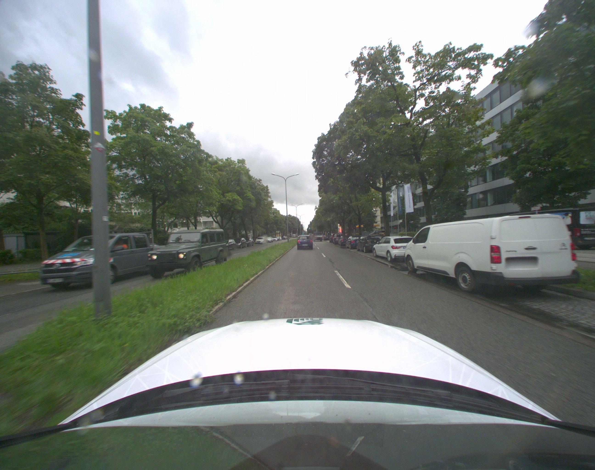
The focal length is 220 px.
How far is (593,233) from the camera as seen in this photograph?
456 inches

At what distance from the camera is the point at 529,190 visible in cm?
1874

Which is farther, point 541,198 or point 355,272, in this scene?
point 541,198

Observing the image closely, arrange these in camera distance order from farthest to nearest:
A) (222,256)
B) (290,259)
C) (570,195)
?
(570,195) → (290,259) → (222,256)

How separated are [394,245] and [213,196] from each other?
18804 mm

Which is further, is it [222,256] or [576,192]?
[576,192]

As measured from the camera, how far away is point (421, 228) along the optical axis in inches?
329

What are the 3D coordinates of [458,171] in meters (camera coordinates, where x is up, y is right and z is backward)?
(3.32, 8.50, -12.09)

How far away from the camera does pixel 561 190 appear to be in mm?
19472

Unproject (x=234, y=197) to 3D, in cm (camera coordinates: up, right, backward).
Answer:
(503, -940, -3133)

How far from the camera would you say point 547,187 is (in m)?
18.1

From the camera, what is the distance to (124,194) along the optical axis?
1978cm

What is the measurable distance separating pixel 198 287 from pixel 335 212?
3528cm

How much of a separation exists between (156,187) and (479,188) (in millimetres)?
39705

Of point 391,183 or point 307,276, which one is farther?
point 391,183

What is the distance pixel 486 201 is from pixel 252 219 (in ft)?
148

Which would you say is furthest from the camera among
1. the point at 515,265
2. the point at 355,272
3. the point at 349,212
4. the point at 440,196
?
the point at 349,212

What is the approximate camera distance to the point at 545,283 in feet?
15.7

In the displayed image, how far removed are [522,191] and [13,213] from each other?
142 feet

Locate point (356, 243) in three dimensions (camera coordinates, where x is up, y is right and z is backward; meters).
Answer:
(-0.96, 5.66, -22.85)

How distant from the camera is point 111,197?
41.0 feet

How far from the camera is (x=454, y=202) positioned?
30.9 meters

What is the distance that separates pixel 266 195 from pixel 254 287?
43616 mm
